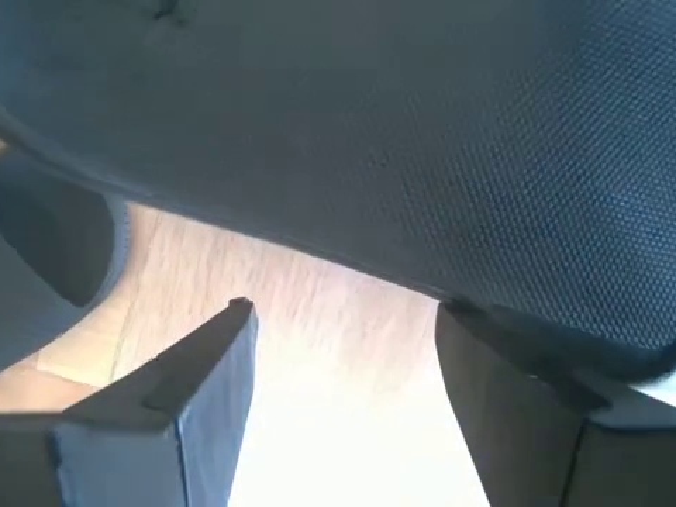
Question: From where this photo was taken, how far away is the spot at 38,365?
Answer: 27.2 centimetres.

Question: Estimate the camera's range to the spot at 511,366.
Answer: 7.6 centimetres.

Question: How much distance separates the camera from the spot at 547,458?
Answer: 6.9 centimetres.

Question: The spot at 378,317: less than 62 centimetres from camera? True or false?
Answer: True.

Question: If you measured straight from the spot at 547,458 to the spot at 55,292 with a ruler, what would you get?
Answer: 24.8 centimetres.

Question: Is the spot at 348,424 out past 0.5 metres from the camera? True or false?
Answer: False.

